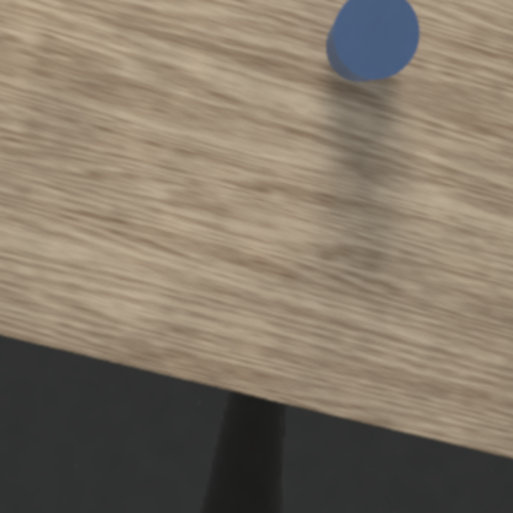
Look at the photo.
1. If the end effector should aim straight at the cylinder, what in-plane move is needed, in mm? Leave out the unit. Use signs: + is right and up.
(36, 81)
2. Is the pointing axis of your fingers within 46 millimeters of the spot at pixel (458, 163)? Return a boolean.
false
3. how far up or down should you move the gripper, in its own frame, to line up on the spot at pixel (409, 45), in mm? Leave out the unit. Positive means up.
77
